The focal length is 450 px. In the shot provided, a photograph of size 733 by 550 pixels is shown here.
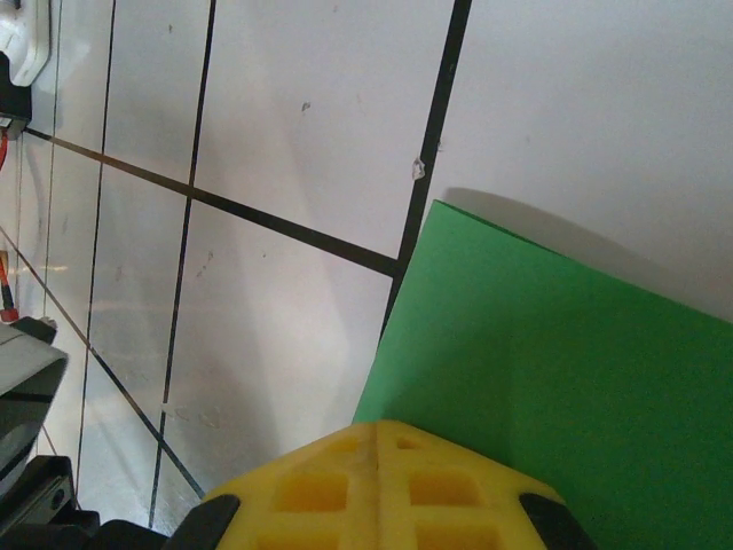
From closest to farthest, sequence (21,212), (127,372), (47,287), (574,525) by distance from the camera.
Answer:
1. (574,525)
2. (127,372)
3. (47,287)
4. (21,212)

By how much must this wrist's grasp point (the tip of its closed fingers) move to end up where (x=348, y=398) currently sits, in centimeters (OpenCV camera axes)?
(-0.6, -0.7, 1.3)

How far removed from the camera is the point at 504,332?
73 millimetres

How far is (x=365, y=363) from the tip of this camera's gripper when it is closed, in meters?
0.02

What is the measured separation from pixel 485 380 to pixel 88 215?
24.3 cm

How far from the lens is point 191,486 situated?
0.16 m

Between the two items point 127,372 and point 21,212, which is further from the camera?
point 21,212

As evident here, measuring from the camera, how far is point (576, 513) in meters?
0.07

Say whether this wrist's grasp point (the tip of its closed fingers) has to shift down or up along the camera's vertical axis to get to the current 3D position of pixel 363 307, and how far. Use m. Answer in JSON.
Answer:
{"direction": "up", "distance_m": 0.028}

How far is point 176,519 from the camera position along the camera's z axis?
17.2cm

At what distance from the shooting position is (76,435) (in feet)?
0.87

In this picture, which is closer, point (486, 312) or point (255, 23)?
point (486, 312)

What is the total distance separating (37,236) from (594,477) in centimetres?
38.5

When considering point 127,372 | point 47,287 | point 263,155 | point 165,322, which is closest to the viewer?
point 263,155

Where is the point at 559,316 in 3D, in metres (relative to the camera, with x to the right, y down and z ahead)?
(0.029, 0.006, 0.068)

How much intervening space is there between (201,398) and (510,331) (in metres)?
0.12

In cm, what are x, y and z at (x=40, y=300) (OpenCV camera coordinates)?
(-23.5, 1.5, 32.3)

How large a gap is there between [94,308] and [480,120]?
232 mm

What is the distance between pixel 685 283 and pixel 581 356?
0.055ft

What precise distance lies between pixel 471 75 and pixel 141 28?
0.558 ft

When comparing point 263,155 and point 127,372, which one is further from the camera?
point 127,372

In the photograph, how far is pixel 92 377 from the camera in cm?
24.3

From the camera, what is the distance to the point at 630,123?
0.07 metres

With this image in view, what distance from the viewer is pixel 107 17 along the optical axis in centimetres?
21.7

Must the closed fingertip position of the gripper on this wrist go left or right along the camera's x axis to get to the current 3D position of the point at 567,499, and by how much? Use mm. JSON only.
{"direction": "right", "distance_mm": 29}

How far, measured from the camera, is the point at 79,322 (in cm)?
25.7

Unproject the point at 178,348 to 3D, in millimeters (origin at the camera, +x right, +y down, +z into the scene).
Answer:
(-70, 26, 168)
